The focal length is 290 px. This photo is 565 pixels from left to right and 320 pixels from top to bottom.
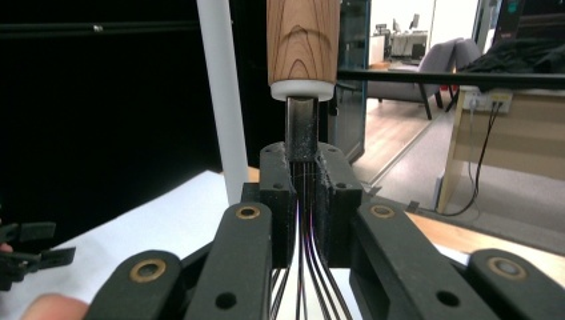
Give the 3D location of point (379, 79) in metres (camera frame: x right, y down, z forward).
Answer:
(0.369, -0.305, 1.097)

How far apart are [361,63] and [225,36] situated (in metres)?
1.934

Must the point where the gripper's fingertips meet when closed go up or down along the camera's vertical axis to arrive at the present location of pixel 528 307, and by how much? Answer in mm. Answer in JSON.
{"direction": "down", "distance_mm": 19}

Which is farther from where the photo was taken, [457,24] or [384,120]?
[457,24]

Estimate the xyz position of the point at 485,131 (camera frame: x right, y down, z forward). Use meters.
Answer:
(0.924, -0.129, 1.304)

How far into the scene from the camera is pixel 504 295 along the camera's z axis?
0.169ft

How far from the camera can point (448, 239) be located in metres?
0.456

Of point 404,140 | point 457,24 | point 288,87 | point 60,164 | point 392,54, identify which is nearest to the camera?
point 288,87

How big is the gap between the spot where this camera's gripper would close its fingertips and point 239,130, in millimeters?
100

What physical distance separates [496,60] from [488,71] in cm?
7.4

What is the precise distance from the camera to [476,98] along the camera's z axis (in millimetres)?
1267

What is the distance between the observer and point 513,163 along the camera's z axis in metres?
1.286

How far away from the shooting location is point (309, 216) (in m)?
0.095

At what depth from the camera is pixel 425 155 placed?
234.7cm

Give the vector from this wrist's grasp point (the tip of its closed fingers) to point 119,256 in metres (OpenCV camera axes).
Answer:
(-0.265, 0.146, 0.340)

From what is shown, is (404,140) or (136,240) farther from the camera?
(404,140)

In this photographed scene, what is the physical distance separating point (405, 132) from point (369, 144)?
0.483 m

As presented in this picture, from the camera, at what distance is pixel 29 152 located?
930mm

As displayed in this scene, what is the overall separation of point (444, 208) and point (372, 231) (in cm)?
184.8

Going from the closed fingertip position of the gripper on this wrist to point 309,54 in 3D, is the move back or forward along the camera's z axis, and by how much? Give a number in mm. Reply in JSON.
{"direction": "back", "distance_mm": 24}

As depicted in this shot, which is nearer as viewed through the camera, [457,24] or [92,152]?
[92,152]

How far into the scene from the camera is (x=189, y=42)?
1298mm

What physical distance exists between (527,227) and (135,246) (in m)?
1.781

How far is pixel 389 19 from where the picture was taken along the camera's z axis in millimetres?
4526

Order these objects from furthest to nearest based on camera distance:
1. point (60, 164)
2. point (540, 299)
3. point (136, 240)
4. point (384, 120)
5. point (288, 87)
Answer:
1. point (384, 120)
2. point (60, 164)
3. point (136, 240)
4. point (288, 87)
5. point (540, 299)

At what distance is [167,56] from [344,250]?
1337 mm

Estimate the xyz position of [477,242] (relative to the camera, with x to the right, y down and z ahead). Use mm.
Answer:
(305, 128, 449)
